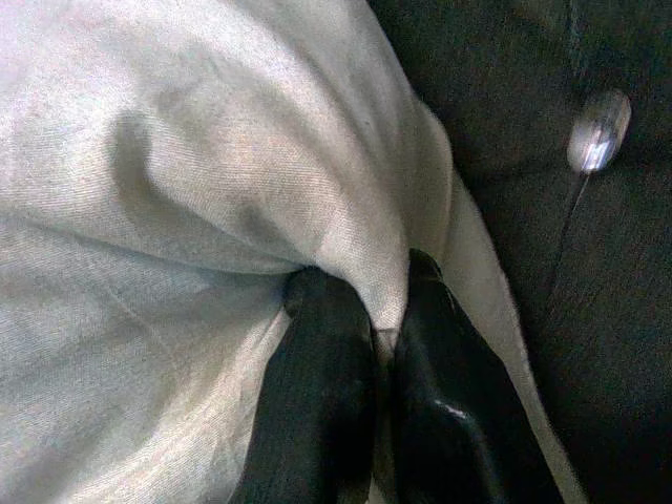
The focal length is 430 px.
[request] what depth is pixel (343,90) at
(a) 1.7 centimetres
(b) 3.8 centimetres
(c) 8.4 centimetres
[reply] c
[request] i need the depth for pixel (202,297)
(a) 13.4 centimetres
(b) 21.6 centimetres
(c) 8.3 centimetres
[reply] c
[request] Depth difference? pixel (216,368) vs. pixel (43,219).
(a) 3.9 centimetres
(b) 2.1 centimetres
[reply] b
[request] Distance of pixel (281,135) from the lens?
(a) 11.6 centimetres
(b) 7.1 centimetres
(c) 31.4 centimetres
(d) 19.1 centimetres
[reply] b
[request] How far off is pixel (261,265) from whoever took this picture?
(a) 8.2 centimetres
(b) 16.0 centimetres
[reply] a
